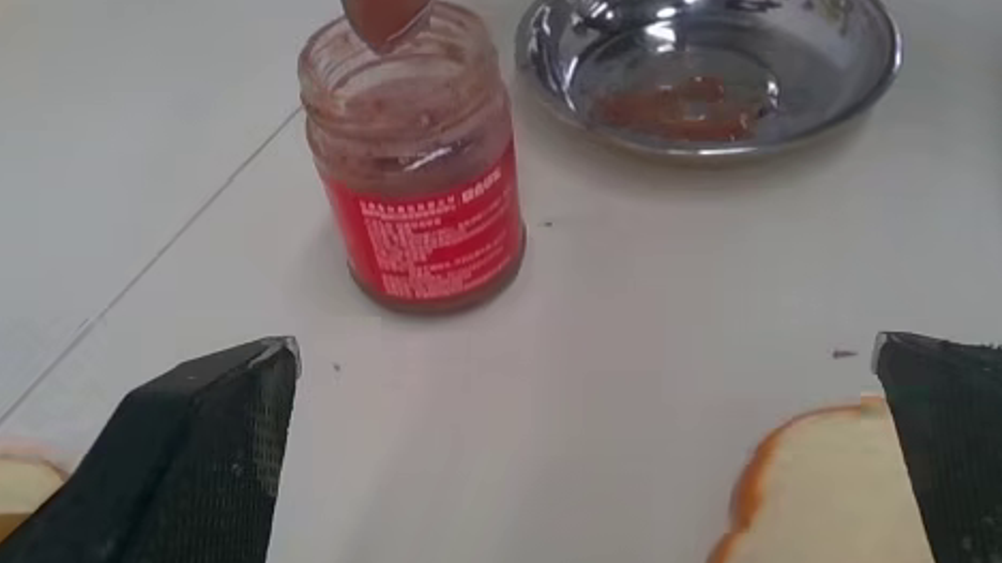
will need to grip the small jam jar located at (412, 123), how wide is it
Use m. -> 0.052 m.
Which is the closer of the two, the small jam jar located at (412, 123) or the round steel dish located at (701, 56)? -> The small jam jar.
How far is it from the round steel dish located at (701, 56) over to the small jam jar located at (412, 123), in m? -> 0.172 m.
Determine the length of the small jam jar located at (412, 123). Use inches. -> 3.0 in.
